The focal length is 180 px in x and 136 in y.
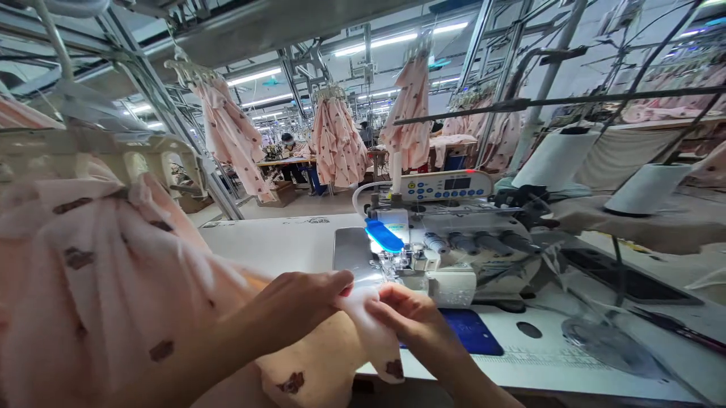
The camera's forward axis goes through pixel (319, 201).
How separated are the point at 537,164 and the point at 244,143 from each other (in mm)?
1373

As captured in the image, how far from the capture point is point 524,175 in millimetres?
432

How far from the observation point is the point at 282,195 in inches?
91.91

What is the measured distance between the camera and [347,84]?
2.715 meters

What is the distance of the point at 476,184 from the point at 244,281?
40.9 centimetres

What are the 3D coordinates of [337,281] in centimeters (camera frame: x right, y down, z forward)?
(1.8, 10.7, 17.8)

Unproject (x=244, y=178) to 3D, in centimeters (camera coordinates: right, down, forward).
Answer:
(-59.5, -24.6, 140.4)

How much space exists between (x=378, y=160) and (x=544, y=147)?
1995 mm

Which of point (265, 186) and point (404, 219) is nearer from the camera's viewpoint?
point (404, 219)

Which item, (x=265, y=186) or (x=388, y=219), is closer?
(x=388, y=219)

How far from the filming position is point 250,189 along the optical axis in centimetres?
148.6

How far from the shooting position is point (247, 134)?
4.108 ft

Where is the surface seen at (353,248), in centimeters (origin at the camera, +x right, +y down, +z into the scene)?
(7.1, 13.0, 37.3)

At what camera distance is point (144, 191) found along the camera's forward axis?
269 millimetres

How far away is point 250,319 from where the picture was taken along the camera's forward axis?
15.4 centimetres

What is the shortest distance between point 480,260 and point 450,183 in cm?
16.9

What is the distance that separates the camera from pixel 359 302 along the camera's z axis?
189 millimetres

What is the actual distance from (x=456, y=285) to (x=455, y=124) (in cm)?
293.4

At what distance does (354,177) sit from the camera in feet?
6.795

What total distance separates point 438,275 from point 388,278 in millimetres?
76
